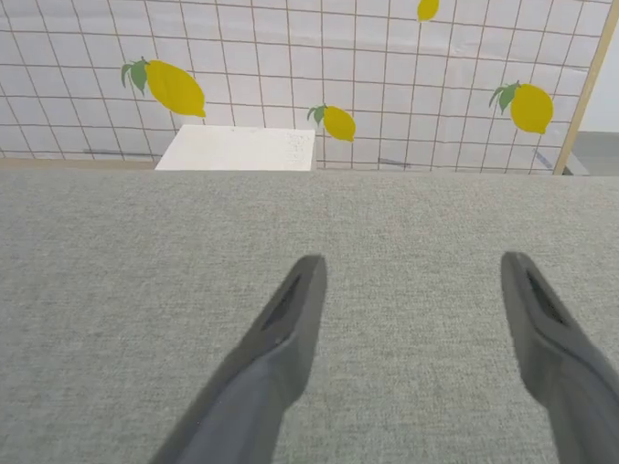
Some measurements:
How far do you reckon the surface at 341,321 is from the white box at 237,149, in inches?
~23.8 in

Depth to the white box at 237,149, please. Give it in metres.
~0.742 m

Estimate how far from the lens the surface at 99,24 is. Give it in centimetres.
~70.3 cm

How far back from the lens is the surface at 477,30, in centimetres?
~65.2 cm

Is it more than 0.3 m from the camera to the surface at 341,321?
No

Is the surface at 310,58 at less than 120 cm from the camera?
Yes

